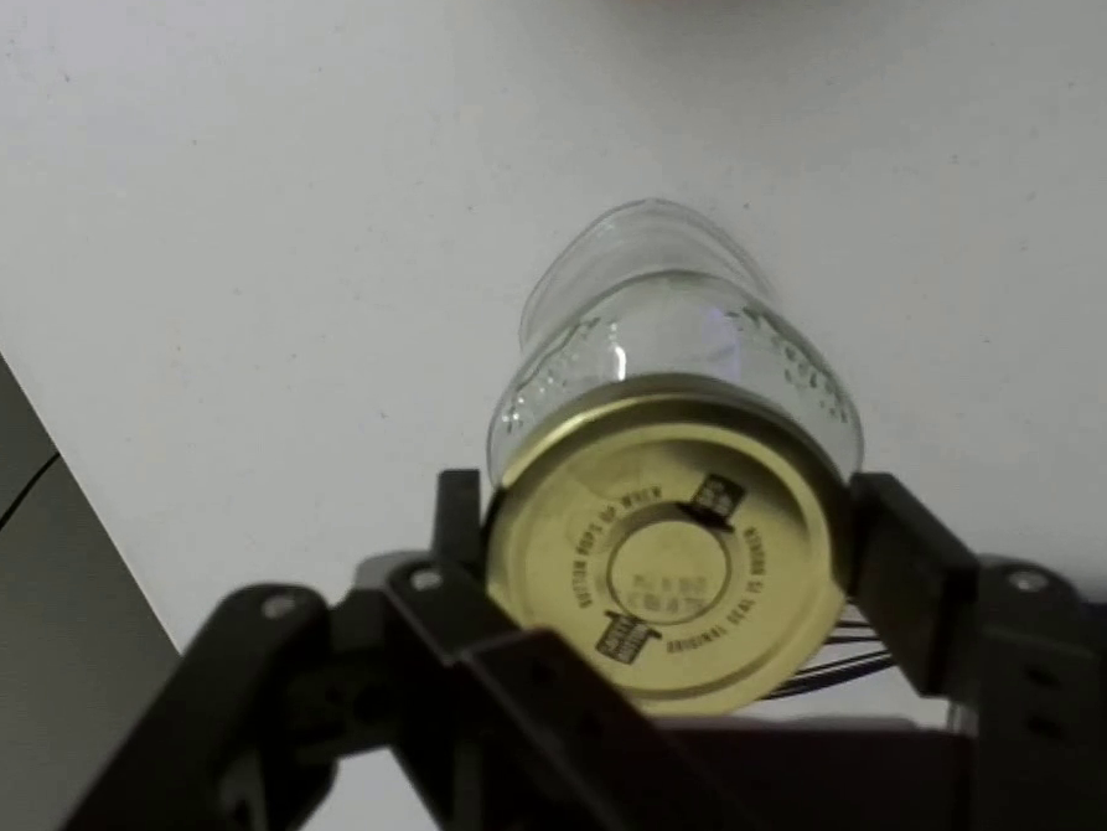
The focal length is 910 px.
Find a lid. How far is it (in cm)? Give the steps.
Position in the image: (666, 526)
Edge pixels: (531, 439), (824, 638)
Span in pixels = sqrt((824 - 531)**2 + (638 - 439)**2) = 354 px
Real span ~ 6.5 cm
Depth = focal length * real span / span in pixels = 910 * 6.5 / 354 = 16.7 cm
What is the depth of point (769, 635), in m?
0.166
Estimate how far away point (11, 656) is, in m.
0.816
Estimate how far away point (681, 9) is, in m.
0.301
